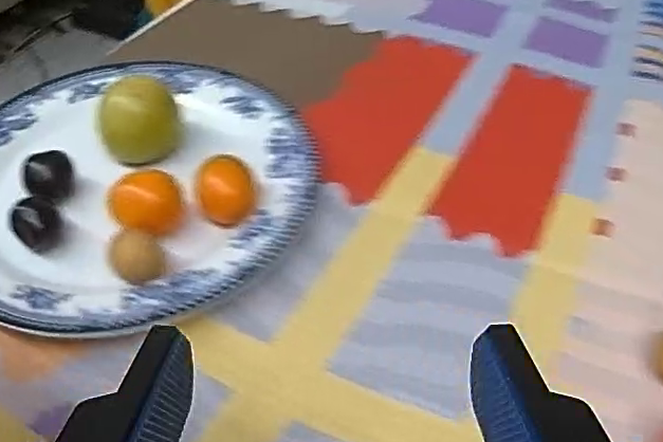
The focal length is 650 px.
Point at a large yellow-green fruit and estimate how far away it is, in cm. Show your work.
Location: (136, 111)
Endpoints: (97, 120), (180, 120)
Size in pixels = 180 - 97 = 83 px
Physical size ≈ 4.5 cm
Distance = focal length · physical size / size in pixels = 650 · 4.5 / 83 = 35.2 cm
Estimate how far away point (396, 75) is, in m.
0.428
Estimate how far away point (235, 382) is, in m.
0.251
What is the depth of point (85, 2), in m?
2.019
